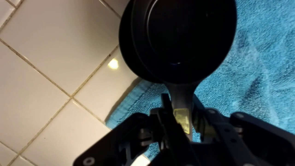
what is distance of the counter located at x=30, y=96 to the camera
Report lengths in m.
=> About 0.207m
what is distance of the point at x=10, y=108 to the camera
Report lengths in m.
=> About 0.211m
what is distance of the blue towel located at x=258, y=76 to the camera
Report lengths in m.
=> About 0.199m
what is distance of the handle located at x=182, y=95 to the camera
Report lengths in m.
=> About 0.139m
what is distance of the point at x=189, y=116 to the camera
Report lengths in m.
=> About 0.142m
